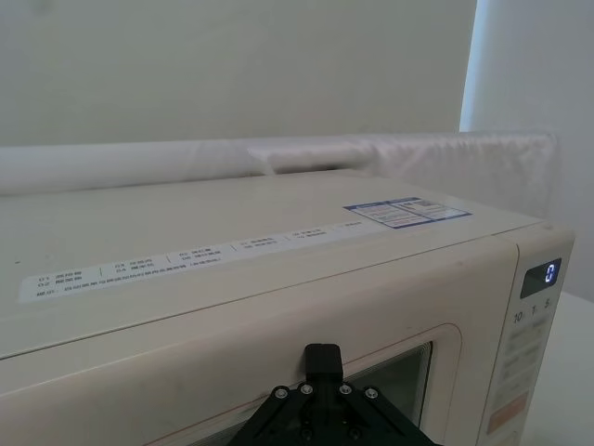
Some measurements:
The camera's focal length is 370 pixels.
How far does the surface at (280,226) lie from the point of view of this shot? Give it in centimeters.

27.0 centimeters

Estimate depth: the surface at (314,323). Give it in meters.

0.172 meters

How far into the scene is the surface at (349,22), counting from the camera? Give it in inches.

24.4 inches

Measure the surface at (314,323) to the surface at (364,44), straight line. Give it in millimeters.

613 millimeters

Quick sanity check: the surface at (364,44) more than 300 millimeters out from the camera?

yes

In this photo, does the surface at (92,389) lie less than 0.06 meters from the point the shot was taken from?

no

